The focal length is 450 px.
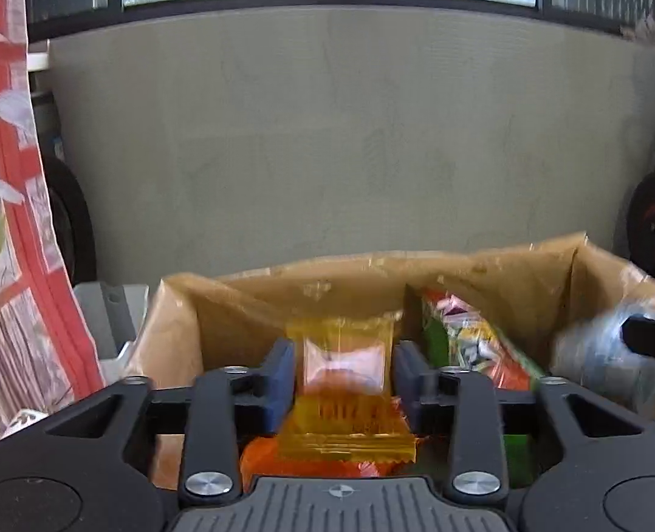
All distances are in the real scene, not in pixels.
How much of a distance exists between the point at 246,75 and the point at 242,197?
356mm

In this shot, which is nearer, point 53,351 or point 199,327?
point 199,327

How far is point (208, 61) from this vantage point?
3.716ft

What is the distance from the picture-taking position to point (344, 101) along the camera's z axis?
1.251m

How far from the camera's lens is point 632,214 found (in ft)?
4.846

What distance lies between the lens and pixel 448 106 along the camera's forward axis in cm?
130.9

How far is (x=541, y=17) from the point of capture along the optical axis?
1.308 meters

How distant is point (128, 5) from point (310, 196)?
32.87 inches

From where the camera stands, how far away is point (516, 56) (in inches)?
49.96

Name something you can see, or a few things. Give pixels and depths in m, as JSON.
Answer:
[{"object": "open brown cardboard box", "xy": [504, 276], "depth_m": 0.299}, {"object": "orange snack packet", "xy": [346, 391], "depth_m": 0.142}]

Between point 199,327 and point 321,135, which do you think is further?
point 321,135

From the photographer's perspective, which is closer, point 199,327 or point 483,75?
point 199,327

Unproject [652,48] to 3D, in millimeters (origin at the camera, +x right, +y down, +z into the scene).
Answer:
(1274, -840, 1297)

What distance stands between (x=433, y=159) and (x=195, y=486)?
1.408 m

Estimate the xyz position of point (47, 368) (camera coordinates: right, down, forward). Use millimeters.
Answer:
(-401, 150, 554)

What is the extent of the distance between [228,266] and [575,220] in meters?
1.278

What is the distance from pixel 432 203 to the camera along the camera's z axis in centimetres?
144.1

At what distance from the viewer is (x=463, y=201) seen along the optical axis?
1459 millimetres
